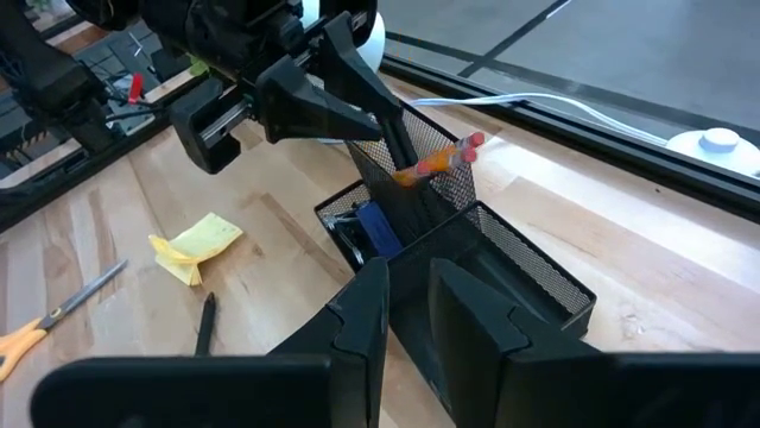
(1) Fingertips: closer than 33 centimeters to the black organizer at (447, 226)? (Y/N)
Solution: Y
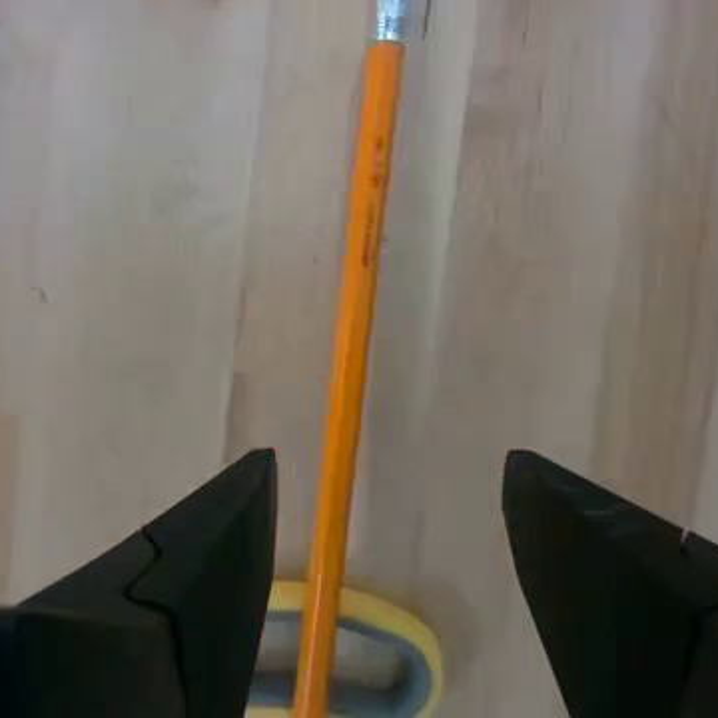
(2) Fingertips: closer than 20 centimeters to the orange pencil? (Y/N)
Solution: Y
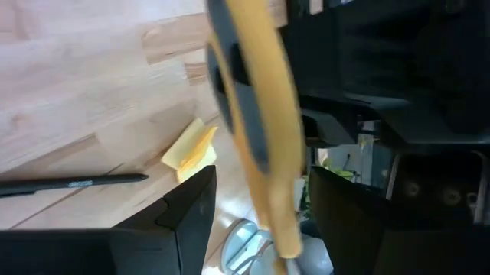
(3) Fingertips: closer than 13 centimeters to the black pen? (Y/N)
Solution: N
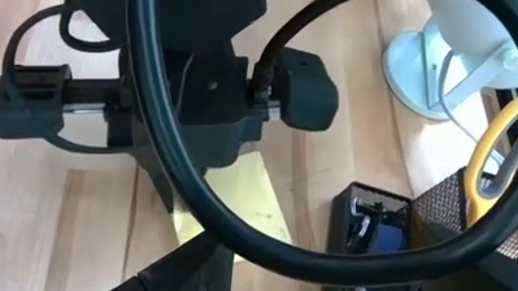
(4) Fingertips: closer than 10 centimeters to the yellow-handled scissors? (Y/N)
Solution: N
